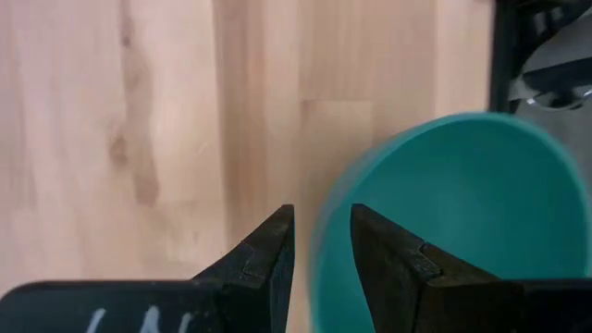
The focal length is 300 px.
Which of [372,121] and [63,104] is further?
[372,121]

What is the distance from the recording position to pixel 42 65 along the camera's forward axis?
143mm

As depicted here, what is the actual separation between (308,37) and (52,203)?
162 millimetres

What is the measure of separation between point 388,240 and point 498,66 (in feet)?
0.646

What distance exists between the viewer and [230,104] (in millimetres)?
166

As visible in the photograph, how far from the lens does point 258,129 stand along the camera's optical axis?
171 mm

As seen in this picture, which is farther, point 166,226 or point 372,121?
point 372,121

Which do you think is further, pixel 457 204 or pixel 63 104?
pixel 457 204

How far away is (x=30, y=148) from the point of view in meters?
0.145

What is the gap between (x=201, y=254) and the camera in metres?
0.171

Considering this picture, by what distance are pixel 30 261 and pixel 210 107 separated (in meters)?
0.120

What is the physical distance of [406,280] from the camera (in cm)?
6.4

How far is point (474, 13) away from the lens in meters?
0.197

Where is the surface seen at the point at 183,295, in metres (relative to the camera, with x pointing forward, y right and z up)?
(0.033, -0.013, -0.014)

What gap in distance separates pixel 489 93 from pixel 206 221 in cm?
20.6

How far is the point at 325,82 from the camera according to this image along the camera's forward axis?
17.7 centimetres

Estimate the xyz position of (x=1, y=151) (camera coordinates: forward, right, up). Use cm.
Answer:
(14.3, -14.3, 0.9)

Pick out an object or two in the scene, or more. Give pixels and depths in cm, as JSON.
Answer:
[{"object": "teal bowl", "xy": [462, 213], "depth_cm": 17.9}]
